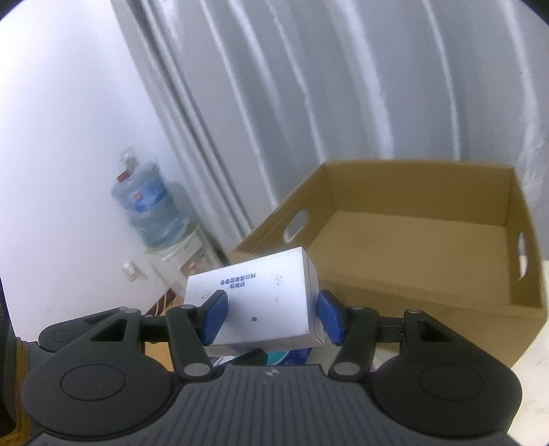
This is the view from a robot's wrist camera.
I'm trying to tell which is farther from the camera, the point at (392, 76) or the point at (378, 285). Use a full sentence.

Comparing how far the point at (392, 76) and the point at (378, 285) are from the camera, the farther is the point at (392, 76).

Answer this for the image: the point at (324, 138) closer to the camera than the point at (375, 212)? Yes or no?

No.

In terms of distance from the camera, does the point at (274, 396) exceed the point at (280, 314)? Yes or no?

No.

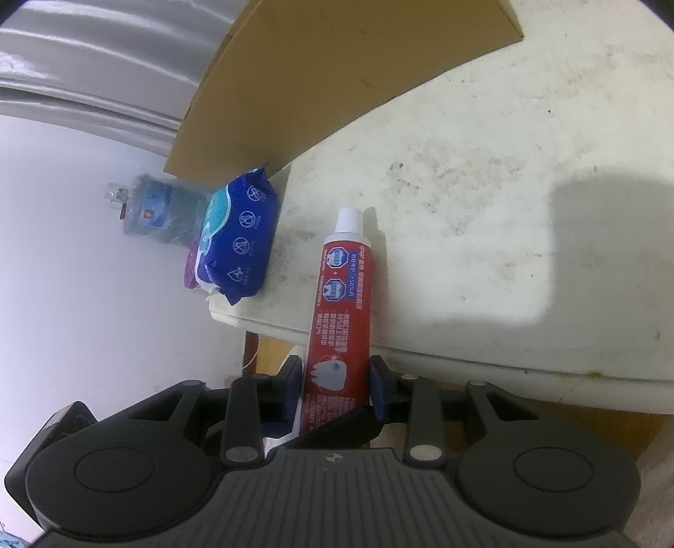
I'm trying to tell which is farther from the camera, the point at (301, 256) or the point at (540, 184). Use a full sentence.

Comparing how far the point at (301, 256) and the point at (540, 184) are from the camera, the farther is the point at (301, 256).

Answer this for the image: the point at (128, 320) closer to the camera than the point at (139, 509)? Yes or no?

No.

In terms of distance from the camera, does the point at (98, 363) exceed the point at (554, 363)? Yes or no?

Yes.

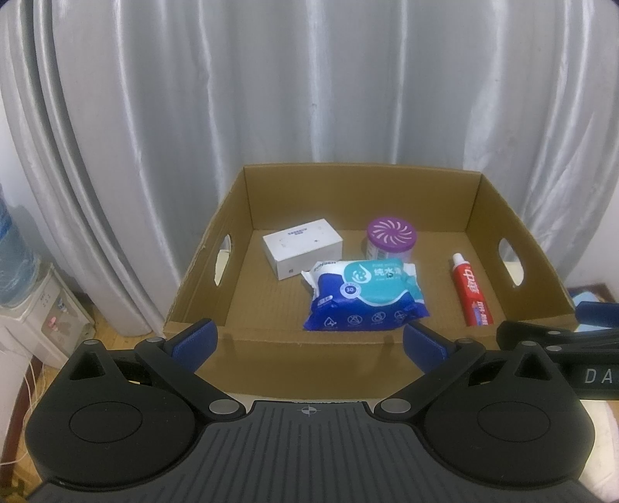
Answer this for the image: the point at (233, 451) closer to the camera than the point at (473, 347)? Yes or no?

Yes.

